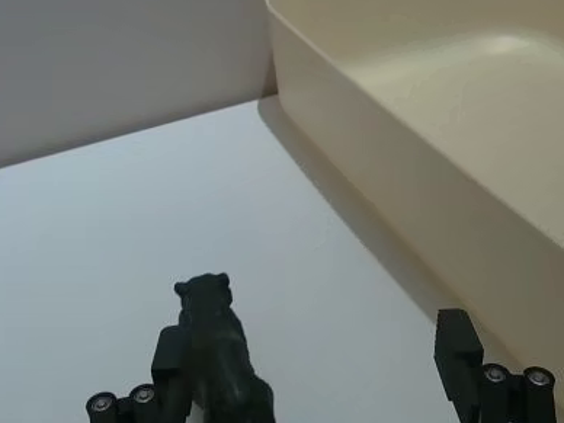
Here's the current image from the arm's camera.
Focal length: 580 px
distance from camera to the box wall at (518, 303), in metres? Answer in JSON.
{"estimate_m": 0.210}
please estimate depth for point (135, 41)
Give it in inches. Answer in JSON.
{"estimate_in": 13.6}
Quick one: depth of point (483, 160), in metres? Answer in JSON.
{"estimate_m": 0.335}
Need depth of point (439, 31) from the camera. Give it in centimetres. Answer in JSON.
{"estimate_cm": 43.0}
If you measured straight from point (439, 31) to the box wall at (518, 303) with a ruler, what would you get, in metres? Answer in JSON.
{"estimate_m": 0.279}
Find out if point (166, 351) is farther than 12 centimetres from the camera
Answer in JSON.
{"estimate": true}
